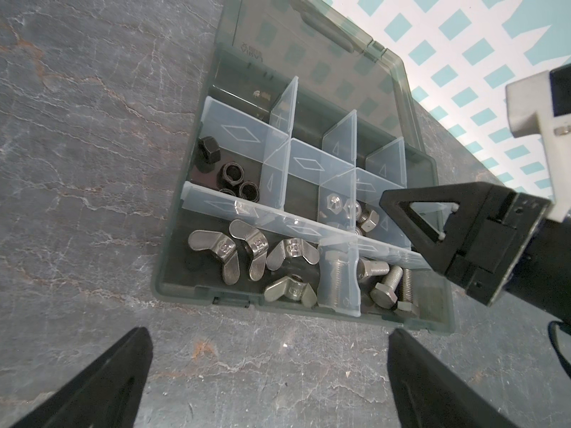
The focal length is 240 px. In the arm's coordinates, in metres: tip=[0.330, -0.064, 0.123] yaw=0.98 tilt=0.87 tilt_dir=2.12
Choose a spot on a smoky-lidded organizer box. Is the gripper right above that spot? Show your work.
Smoky-lidded organizer box: pixel (305, 113)
Going straight down, the gripper lands at: (199, 316)
Gap right in the picture ≈ 0.094 m
Gap up in the picture ≈ 0.192 m
Picture right, in the arm's axes = (cos(yaw), sin(yaw)) = (cos(0.98), sin(0.98)) = (0.557, 0.830)
Picture up, in the arm's axes = (-sin(yaw), cos(yaw)) = (-0.830, 0.557)
Move = gap right × picture right + gap up × picture up = 0.094 × (0.557, 0.830) + 0.192 × (-0.830, 0.557) = (-0.107, 0.185) m
Goal = tip + move = (0.330, -0.064) + (-0.107, 0.185) = (0.223, 0.121) m
Distance to move = √((-0.107)² + 0.185²) = 0.214 m
Lined up (within 0.02 m)? 0.214 ≥ 0.02, so no
